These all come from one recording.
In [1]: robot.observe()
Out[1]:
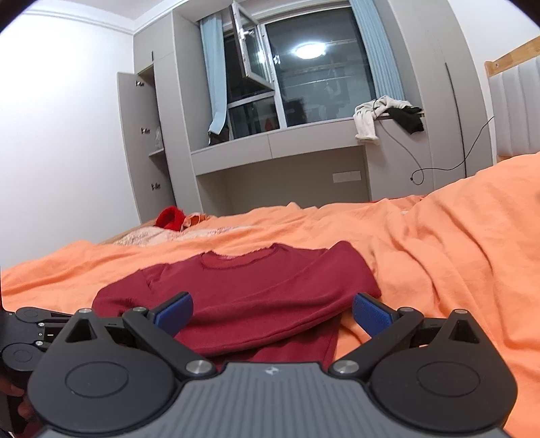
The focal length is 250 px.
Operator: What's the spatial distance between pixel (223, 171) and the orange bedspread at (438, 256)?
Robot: 2.34 metres
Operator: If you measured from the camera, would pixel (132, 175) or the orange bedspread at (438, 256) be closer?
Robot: the orange bedspread at (438, 256)
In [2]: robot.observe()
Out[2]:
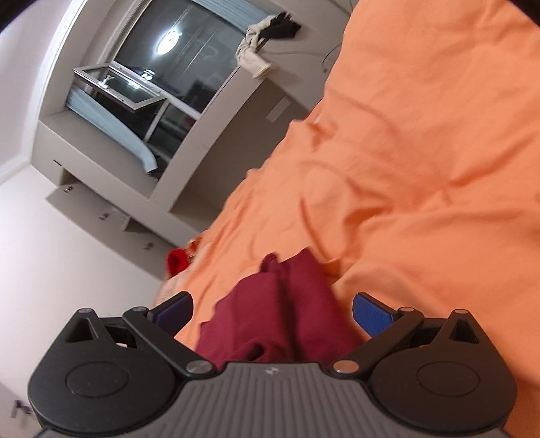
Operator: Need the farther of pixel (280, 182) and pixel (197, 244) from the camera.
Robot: pixel (197, 244)
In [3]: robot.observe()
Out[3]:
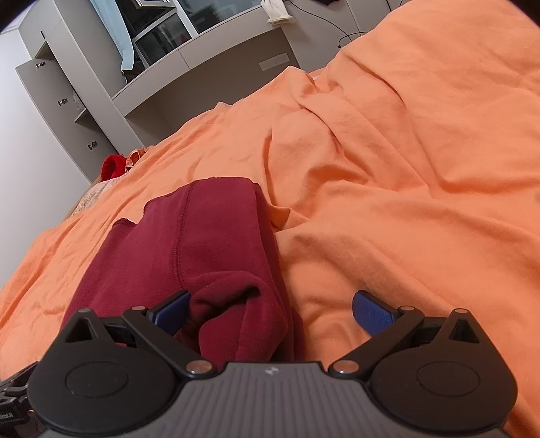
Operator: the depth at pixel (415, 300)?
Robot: 0.11 metres
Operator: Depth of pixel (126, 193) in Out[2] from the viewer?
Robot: 1.90 metres
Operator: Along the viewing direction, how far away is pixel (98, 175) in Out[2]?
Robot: 1.79 metres
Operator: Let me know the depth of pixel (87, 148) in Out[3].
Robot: 1.71 metres
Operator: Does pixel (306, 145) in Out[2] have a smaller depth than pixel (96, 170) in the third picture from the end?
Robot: yes
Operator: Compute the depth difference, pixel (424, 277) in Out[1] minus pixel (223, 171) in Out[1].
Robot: -2.14 metres
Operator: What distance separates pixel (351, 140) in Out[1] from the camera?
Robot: 1.57 metres
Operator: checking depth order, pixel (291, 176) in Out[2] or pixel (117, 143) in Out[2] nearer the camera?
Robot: pixel (291, 176) in Out[2]
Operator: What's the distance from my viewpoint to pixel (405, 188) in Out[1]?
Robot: 1.52 metres
